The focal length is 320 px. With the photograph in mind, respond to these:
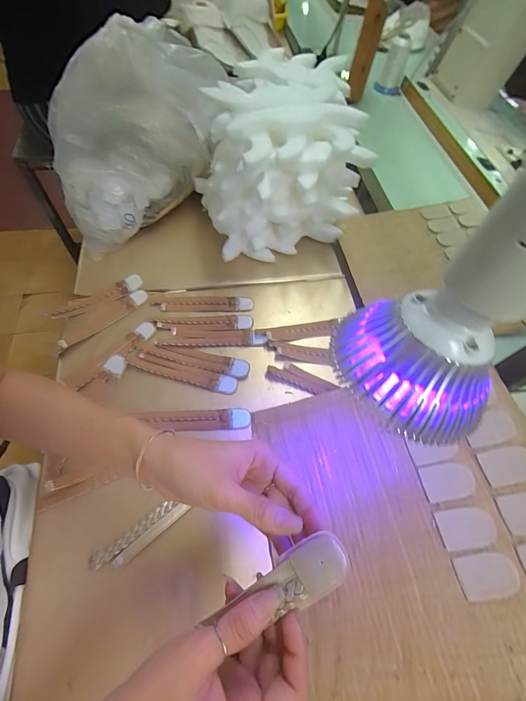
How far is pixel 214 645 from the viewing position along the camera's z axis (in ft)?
0.638

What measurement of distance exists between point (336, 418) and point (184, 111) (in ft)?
1.637

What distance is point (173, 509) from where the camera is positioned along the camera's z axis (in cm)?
34.8

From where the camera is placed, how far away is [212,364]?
438 mm

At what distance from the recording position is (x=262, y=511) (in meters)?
0.219

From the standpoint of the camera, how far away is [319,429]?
14.95 inches

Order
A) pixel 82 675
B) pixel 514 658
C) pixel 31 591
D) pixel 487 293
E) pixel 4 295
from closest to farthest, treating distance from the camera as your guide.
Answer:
pixel 487 293 < pixel 514 658 < pixel 82 675 < pixel 31 591 < pixel 4 295

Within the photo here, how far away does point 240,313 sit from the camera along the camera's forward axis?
0.489 meters

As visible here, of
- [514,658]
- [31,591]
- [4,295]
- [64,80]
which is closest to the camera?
[514,658]

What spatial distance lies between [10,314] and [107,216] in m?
1.079

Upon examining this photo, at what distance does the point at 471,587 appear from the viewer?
28.2 centimetres

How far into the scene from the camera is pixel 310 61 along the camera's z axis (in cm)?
64.4

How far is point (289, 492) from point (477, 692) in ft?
0.729

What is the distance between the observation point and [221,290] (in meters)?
0.508

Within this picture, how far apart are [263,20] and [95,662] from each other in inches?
41.30

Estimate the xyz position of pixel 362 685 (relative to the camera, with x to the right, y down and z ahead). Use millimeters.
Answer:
(86, 288, 274)

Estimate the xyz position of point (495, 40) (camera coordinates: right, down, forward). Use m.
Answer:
(0.484, -0.645, 0.662)

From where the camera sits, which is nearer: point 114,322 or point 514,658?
point 514,658

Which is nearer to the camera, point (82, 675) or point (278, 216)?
point (82, 675)

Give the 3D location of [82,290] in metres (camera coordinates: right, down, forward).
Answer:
(-0.279, -0.093, 0.491)

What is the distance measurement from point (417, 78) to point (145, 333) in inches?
35.15

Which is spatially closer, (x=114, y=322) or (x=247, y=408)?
(x=247, y=408)

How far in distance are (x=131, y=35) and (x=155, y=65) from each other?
3.7 cm
